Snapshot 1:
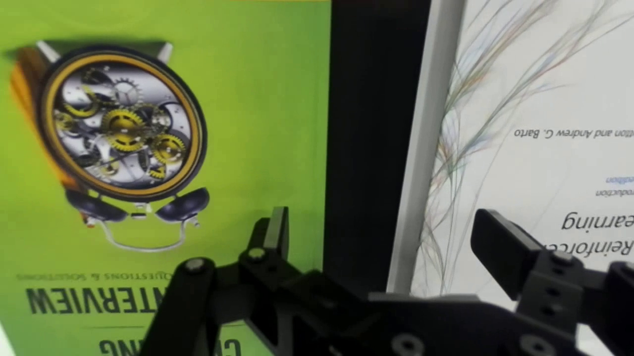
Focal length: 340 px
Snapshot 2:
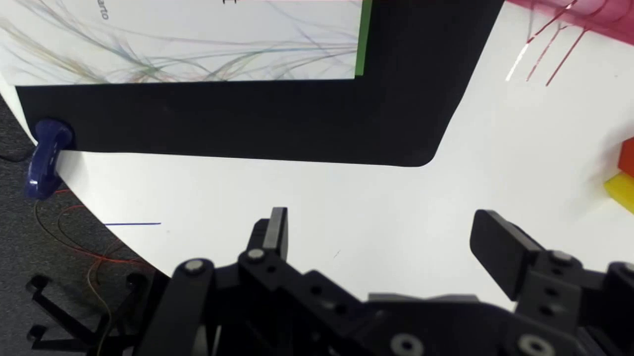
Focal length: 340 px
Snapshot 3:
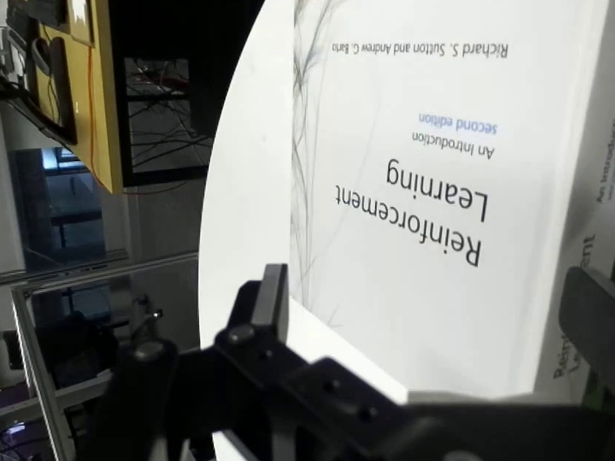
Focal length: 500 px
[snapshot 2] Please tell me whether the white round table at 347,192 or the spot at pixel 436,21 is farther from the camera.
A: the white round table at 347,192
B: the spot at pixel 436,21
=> A: the white round table at 347,192
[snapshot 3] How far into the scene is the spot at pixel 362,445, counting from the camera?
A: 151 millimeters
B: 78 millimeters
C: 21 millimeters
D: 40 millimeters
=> B: 78 millimeters
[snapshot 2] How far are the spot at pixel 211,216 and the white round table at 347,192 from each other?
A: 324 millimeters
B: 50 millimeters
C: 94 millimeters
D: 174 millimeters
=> D: 174 millimeters
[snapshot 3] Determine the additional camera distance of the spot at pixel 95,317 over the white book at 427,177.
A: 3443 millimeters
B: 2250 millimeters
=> A: 3443 millimeters
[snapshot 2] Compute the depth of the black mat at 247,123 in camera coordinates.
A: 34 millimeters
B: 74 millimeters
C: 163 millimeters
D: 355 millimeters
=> D: 355 millimeters
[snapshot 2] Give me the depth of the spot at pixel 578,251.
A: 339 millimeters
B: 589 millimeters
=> B: 589 millimeters
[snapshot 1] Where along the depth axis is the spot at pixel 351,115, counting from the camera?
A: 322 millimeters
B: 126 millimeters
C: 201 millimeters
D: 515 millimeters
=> C: 201 millimeters
